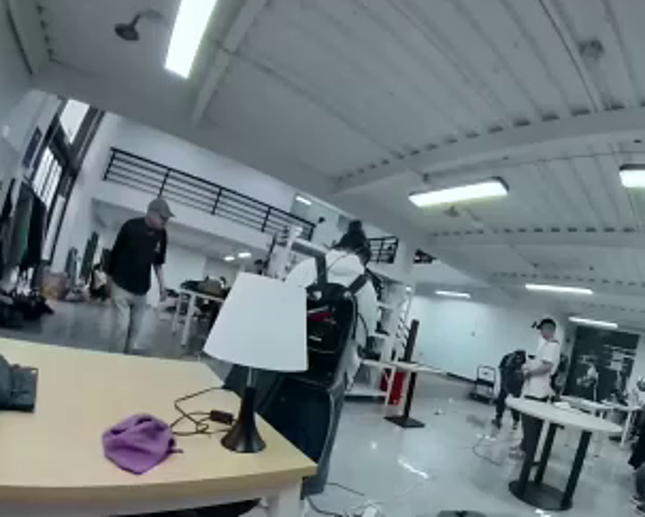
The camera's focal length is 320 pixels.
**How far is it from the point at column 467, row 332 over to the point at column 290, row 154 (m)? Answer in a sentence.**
The point at column 467, row 332 and the point at column 290, row 154 sit about 3.78 metres from each other.

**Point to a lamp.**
column 260, row 330

